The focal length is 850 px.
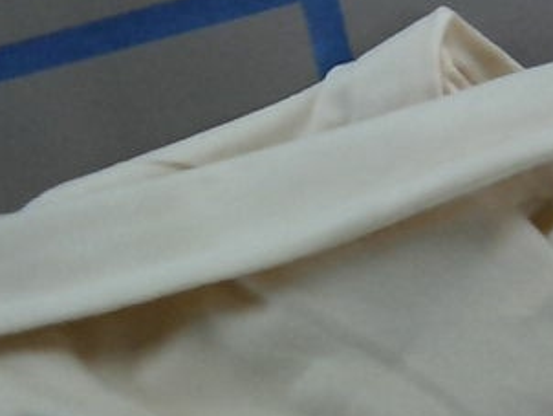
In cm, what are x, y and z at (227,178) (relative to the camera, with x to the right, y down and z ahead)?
(-1.1, -0.7, 20.0)

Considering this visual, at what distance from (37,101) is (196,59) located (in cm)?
4.4

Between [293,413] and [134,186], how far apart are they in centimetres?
6.5

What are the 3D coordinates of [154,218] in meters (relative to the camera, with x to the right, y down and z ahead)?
(-0.028, 0.002, 0.199)

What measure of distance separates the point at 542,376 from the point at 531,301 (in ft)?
0.05

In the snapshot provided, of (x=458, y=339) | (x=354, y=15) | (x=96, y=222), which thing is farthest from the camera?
(x=354, y=15)

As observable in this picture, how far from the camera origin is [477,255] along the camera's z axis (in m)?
0.18

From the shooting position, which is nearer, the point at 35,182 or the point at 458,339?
the point at 458,339

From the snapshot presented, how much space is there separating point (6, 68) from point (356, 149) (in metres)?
0.10

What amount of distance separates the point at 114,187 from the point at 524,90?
9.9 cm

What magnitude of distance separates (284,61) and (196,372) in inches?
3.31

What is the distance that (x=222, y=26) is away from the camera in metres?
0.23

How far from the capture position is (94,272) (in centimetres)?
19.6

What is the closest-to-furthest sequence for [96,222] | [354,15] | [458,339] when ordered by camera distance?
[458,339] < [96,222] < [354,15]

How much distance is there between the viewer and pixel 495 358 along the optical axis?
0.590ft

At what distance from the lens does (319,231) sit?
184 millimetres

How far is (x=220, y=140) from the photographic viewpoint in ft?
0.70

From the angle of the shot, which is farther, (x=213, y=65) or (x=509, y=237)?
(x=213, y=65)

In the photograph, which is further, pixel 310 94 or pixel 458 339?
pixel 310 94

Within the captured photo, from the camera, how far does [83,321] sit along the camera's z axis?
196mm

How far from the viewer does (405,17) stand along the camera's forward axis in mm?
220

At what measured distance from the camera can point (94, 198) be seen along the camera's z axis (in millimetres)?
203

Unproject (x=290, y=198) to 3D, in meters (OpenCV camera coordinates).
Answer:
(0.003, -0.002, 0.192)
